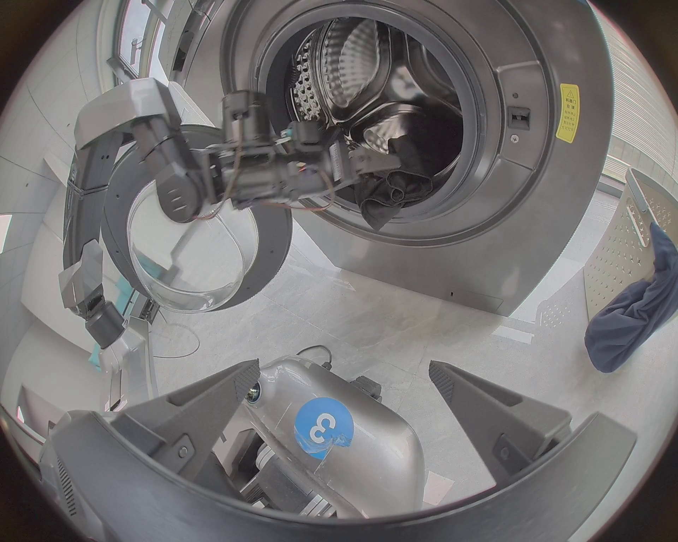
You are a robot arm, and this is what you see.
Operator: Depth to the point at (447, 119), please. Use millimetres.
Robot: That's 310mm.
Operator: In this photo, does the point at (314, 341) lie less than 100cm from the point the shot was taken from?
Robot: yep
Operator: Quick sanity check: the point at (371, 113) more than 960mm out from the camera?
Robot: nope
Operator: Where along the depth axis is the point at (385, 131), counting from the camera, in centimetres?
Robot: 43.5cm or so.
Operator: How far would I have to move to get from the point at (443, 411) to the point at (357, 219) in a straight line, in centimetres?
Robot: Estimated: 49.1cm.
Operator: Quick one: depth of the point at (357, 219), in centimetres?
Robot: The camera is 37.7cm from the point at (357, 219).
